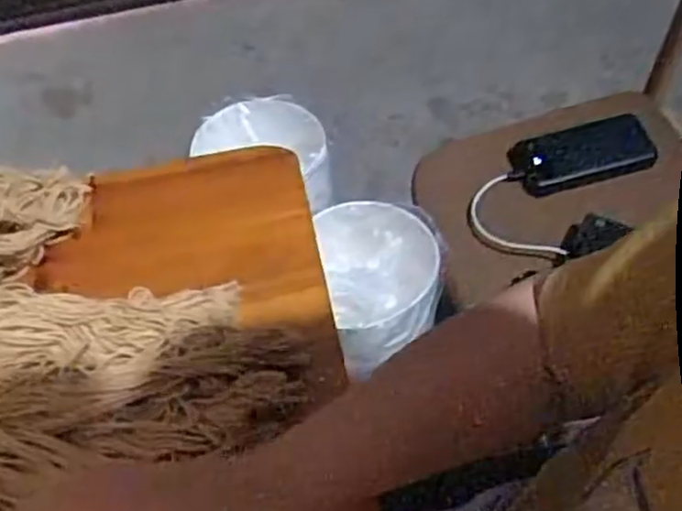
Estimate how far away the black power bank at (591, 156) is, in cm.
88.2
